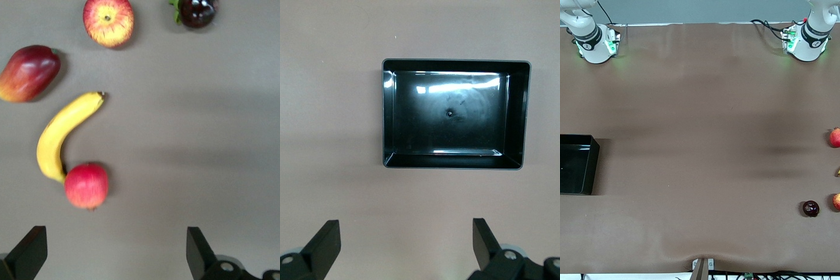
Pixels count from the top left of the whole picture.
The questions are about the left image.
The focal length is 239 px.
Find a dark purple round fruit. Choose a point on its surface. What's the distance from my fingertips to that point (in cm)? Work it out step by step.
Where the fingertips would meet: at (116, 239), depth ≈ 16.4 cm
Dark purple round fruit: at (197, 10), depth ≈ 32.7 cm
Ahead = object depth - fingertip depth = 32.7 - 16.4 = 16.3 cm
Right of the fingertips ≈ 10.2 cm
Down from the fingertips ≈ -25.4 cm
Straight-line distance = √(ahead² + right² + down²) = √(16.3² + 10.2² + (-25.4)²) = 31.9 cm
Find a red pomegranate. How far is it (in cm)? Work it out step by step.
Position in the image: (87, 185)
Edge pixels: (83, 208), (89, 163)
Size in the image = √((89 - 83)² + (208 - 163)²) = 45 px
Real size ≈ 7.9 cm
Distance from the camera = focal length × real size / size in the image = 239 × 7.9 / 45 = 42.0 cm
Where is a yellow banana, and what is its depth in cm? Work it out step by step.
Position in the image: (62, 135)
Edge pixels: (44, 174), (84, 93)
Size in the image = √((84 - 44)² + (174 - 93)²) = 90 px
Real size ≈ 16.6 cm
Distance from the camera = focal length × real size / size in the image = 239 × 16.6 / 90 = 44.1 cm
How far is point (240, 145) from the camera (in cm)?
42.6
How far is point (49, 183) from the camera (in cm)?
47.4
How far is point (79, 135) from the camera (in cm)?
44.1
